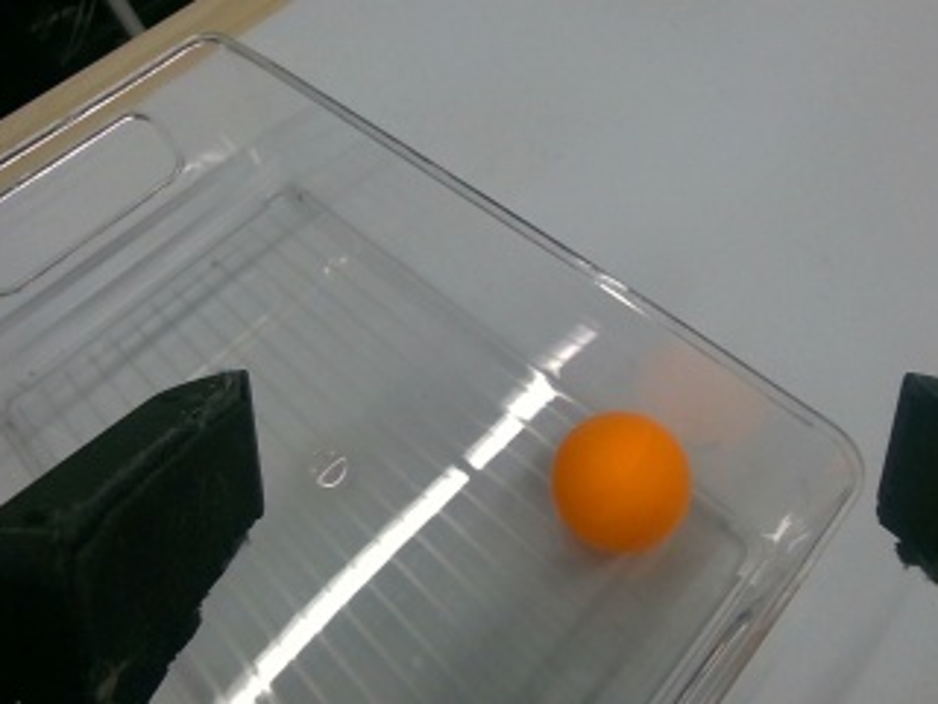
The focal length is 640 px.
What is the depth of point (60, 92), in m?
0.410
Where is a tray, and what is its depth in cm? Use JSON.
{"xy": [221, 233], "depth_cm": 29.3}
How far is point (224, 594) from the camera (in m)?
0.209
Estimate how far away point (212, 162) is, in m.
0.318
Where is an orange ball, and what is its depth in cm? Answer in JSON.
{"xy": [622, 464], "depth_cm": 17.2}
